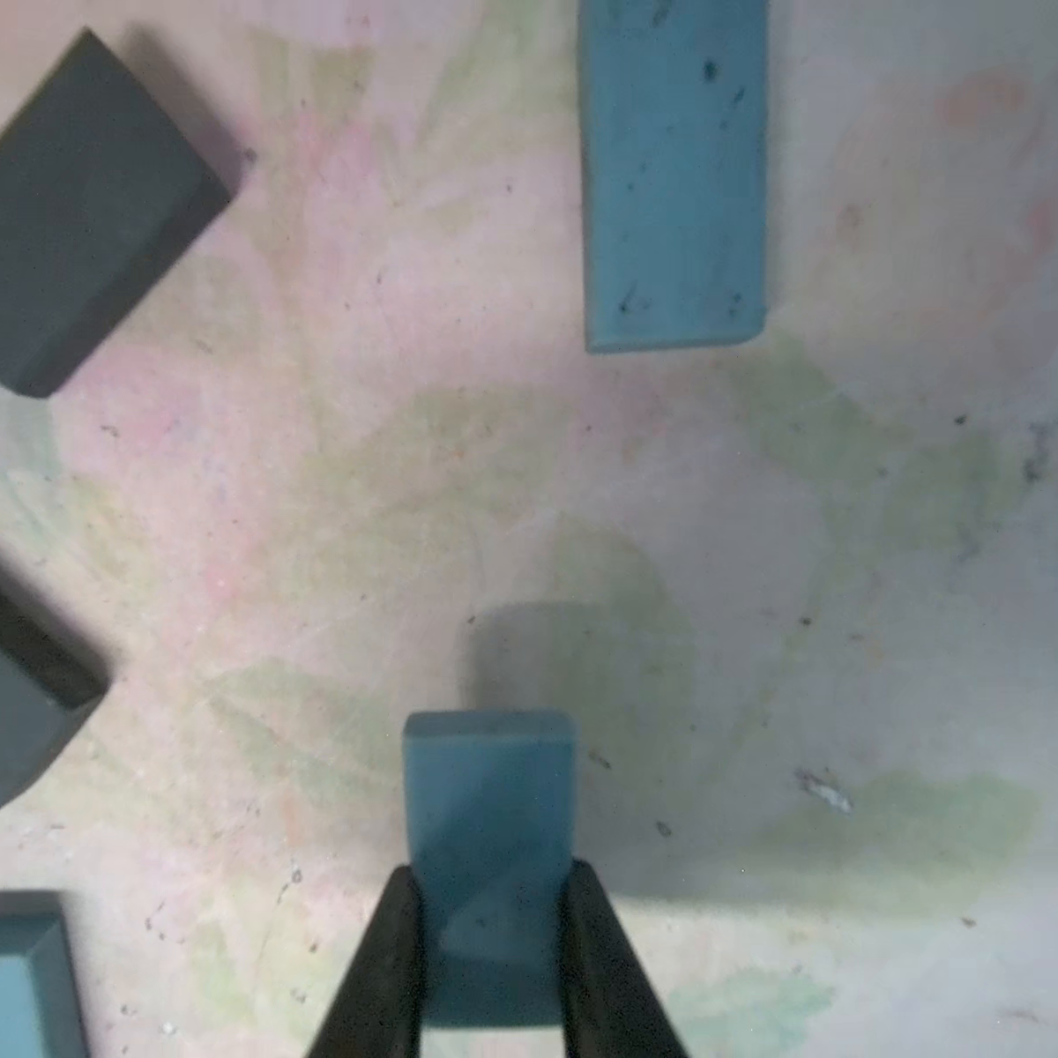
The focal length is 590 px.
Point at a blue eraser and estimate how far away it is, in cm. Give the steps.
Location: (672, 56)
Endpoints: (583, 175), (764, 175)
Span in pixels = 764 - 583 = 181 px
True span ≈ 2.5 cm
Depth = focal length * true span / span in pixels = 590 * 2.5 / 181 = 8.1 cm
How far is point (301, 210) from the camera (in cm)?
9.4
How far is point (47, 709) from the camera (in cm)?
9.8
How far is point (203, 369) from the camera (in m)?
0.098
